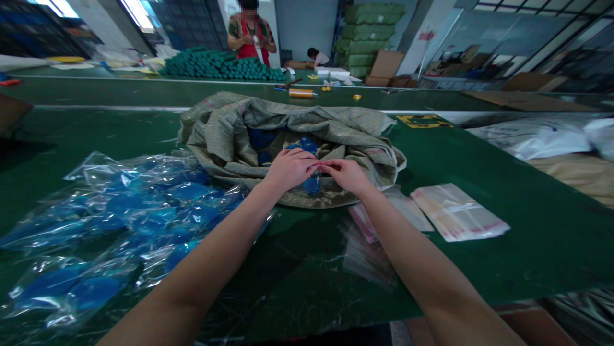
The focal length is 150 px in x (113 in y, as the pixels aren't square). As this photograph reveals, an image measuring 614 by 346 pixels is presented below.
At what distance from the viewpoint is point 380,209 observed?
26.8cm

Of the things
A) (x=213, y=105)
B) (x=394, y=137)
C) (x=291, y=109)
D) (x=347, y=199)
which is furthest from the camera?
(x=394, y=137)

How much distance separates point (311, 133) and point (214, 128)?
353 mm

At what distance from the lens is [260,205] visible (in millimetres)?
260

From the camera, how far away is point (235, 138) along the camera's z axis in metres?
0.48

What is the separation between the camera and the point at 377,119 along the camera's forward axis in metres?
0.62

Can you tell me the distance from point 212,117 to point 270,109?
0.704 feet

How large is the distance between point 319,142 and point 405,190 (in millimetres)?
383

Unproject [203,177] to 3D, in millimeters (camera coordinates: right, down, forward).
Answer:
(-306, 10, 422)

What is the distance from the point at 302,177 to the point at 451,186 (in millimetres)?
419

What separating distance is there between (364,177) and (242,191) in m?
0.29

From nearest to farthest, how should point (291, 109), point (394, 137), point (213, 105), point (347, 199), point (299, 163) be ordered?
1. point (299, 163)
2. point (347, 199)
3. point (213, 105)
4. point (291, 109)
5. point (394, 137)

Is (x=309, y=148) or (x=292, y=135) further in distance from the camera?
(x=292, y=135)

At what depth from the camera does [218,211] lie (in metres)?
0.32

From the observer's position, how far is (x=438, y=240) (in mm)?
341

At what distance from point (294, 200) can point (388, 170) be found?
11.40 inches

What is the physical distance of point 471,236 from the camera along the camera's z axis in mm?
311

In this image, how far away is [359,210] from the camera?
37.9 cm

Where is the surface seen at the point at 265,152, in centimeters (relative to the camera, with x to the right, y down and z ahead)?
(-15.2, -10.0, 49.6)

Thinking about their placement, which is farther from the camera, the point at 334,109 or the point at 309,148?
the point at 334,109

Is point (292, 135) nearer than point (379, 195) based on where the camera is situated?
No

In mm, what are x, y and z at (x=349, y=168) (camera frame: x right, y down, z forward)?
(79, -19, 308)

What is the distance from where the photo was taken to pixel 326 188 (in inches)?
16.82
